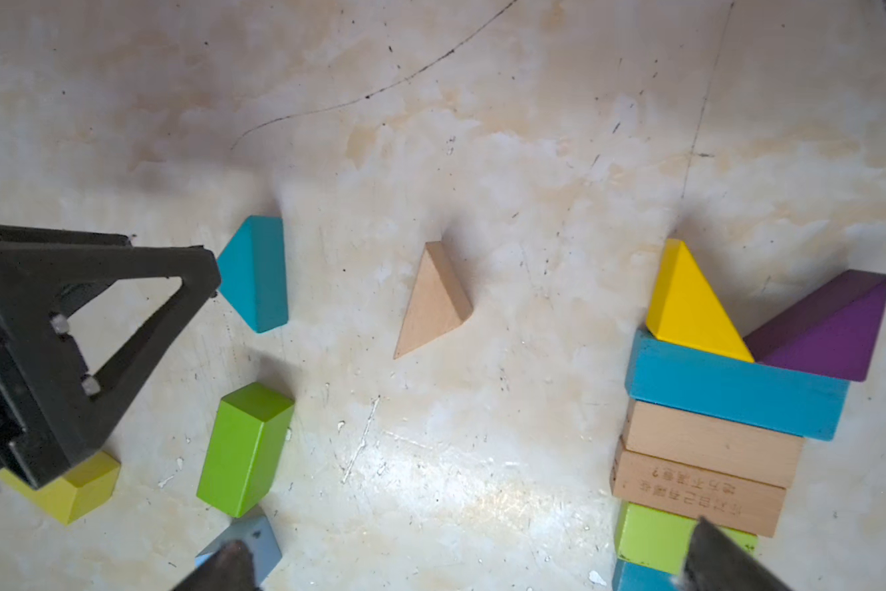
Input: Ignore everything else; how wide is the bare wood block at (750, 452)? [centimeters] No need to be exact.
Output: 2 cm.
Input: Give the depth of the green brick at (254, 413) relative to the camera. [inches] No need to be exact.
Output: 10 in.
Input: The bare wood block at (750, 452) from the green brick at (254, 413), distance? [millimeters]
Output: 254 mm.
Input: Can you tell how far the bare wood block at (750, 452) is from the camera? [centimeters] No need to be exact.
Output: 21 cm.
